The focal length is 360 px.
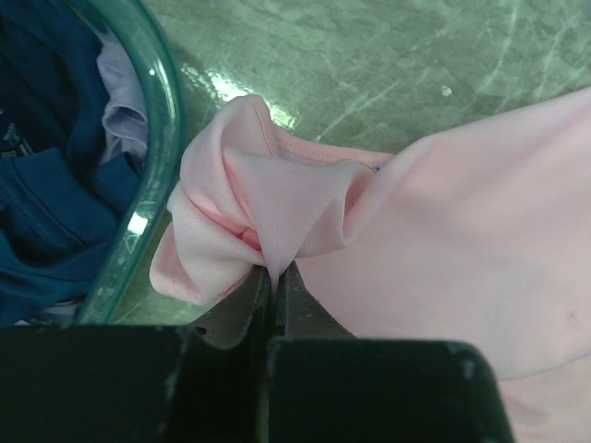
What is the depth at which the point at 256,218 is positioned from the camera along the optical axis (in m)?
0.14

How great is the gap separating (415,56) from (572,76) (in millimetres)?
112

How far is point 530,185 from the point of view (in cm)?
24.2

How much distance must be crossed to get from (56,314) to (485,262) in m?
0.27

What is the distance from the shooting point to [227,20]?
0.22 m

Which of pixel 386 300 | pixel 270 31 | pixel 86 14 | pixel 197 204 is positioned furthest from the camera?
pixel 386 300

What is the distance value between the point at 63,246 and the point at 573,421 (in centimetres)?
40.5

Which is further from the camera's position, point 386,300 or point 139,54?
point 386,300

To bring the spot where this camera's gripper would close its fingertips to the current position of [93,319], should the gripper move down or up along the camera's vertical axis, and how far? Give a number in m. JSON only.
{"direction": "down", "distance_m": 0.028}

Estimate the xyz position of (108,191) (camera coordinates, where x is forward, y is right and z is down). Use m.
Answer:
(0.172, -0.089, -0.016)

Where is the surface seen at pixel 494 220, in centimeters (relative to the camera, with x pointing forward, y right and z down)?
(24.4, 13.6, -0.3)

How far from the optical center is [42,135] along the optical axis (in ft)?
0.60

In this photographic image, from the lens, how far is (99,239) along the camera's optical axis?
0.556ft

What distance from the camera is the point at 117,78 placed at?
17.9cm

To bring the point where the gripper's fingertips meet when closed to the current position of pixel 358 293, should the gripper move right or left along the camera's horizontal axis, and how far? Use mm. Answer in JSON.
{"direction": "right", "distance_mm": 49}

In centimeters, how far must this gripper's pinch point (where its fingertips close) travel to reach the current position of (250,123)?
7.0

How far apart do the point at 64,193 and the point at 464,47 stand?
9.82 inches

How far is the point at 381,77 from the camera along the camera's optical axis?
0.24m

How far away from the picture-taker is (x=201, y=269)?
0.15m

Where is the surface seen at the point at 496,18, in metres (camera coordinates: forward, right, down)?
(0.233, 0.132, -0.134)

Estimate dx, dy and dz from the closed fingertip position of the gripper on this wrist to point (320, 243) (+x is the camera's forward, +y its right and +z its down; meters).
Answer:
(0.028, 0.019, -0.008)

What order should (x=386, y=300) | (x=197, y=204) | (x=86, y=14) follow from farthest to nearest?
(x=386, y=300) → (x=86, y=14) → (x=197, y=204)

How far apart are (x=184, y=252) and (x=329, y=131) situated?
0.14 m

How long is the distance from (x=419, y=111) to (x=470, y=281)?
123 millimetres

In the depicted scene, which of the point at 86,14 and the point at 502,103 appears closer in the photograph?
the point at 86,14

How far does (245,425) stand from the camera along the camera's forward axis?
69 mm

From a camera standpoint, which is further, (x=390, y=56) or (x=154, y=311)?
(x=154, y=311)
